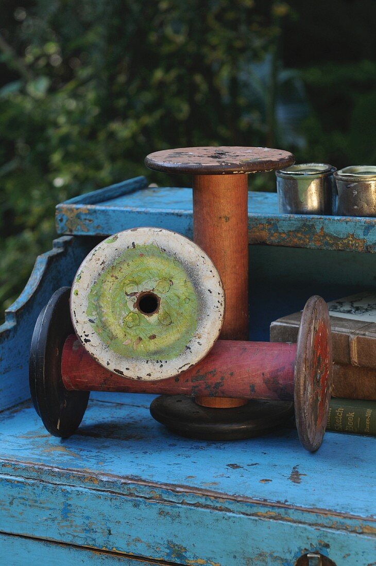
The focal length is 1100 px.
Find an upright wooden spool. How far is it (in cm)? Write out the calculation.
Position in the image: (224, 220)
Edges: (217, 148), (235, 406)
Size in pixels = √((235 − 217)² + (406 − 148)²) = 259 px
Real size ≈ 21.3 cm
Depth = focal length × real size / size in pixels = 1100 × 21.3 / 259 = 90.5 cm
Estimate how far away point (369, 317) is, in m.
0.952
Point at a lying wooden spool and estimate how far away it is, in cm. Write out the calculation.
Position in the image: (206, 378)
Edges: (29, 373), (330, 383)
Size in pixels = √((330 − 29)² + (383 − 373)²) = 301 px
Real size ≈ 24.3 cm
Depth = focal length × real size / size in pixels = 1100 × 24.3 / 301 = 88.8 cm
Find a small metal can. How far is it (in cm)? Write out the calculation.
Position in the image: (307, 189)
Edges: (277, 188), (336, 191)
Size in pixels = √((336 − 277)² + (191 − 188)²) = 59 px
Real size ≈ 5.2 cm
Depth = focal length × real size / size in pixels = 1100 × 5.2 / 59 = 96.9 cm
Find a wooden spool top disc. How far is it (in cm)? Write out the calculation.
Position in the image: (148, 303)
Edges: (72, 287), (222, 319)
Size in pixels = √((222 − 72)² + (319 − 287)²) = 153 px
Real size ≈ 12.1 cm
Depth = focal length × real size / size in pixels = 1100 × 12.1 / 153 = 87.0 cm
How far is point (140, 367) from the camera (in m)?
0.862
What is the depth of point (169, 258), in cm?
86.4
